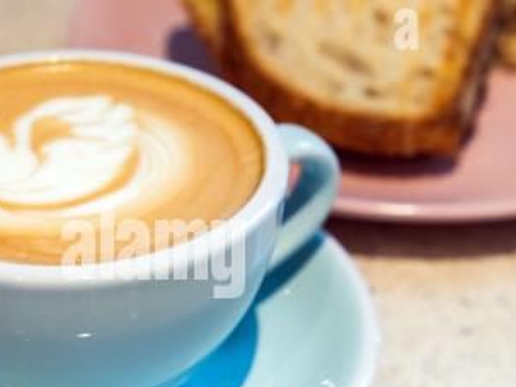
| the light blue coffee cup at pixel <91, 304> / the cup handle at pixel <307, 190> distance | 10 cm |
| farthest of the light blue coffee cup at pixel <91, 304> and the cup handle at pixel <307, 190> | the cup handle |
